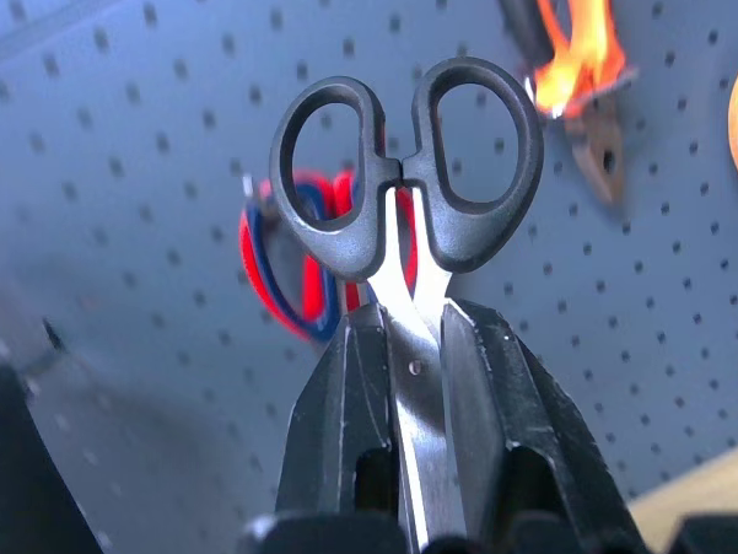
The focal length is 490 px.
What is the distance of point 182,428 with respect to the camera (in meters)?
0.282

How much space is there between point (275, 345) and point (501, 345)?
20.1 cm

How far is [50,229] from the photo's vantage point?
0.244m

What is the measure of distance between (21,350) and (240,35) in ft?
0.647

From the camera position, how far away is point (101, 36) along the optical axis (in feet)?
0.735

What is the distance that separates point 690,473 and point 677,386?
7.6 cm

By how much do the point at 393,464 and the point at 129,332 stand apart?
238mm

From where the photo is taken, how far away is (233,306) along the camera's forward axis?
0.851 feet

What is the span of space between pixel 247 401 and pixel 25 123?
17.8 cm

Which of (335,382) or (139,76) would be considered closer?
(335,382)

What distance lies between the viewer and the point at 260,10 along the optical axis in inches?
8.99

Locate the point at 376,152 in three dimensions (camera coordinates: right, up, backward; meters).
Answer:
(0.002, 0.028, -0.108)

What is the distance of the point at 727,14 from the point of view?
0.248m

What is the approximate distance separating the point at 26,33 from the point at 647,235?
0.333 m

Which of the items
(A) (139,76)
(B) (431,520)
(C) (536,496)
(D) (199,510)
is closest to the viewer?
(C) (536,496)

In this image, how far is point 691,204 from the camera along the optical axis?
0.276 metres

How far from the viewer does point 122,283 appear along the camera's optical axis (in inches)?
10.07

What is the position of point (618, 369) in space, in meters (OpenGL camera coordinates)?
(0.156, -0.058, -0.299)

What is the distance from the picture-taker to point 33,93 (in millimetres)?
226

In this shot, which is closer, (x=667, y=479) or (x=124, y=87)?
(x=124, y=87)

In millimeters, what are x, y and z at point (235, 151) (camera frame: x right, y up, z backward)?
(-67, 63, -242)

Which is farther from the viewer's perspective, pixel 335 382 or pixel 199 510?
pixel 199 510

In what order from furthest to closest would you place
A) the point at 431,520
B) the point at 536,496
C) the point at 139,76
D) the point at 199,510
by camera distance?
the point at 199,510, the point at 139,76, the point at 431,520, the point at 536,496
